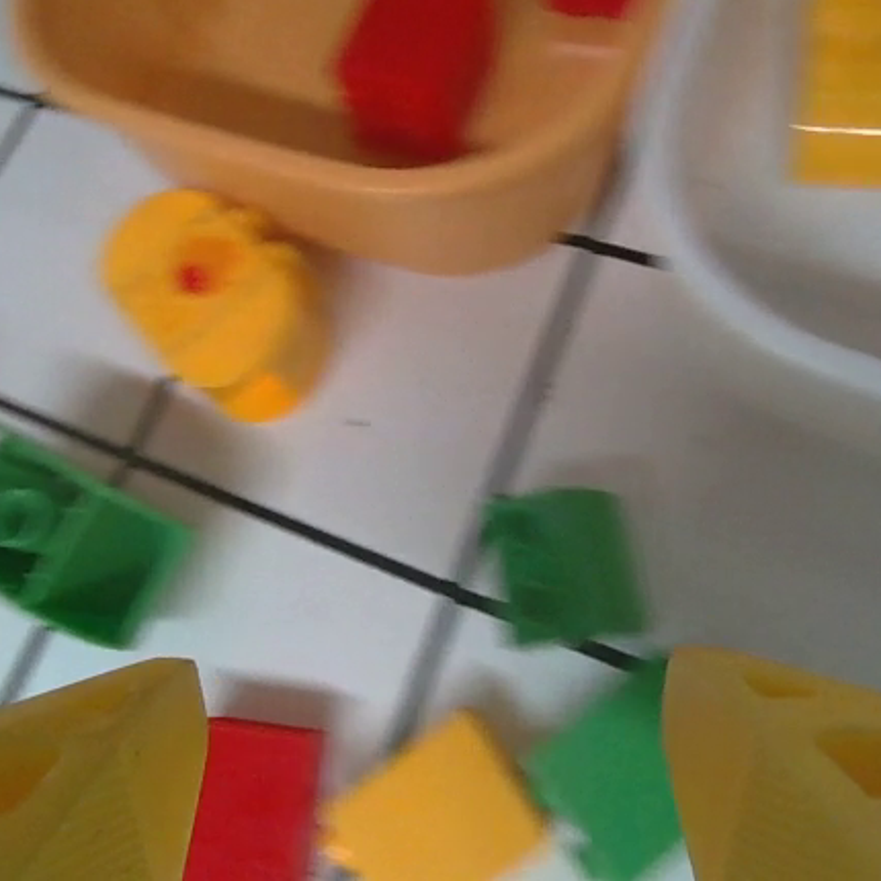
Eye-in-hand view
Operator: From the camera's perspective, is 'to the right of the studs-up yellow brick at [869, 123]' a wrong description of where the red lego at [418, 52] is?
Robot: Yes.
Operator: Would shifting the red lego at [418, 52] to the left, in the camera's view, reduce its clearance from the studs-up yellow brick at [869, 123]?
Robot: No.
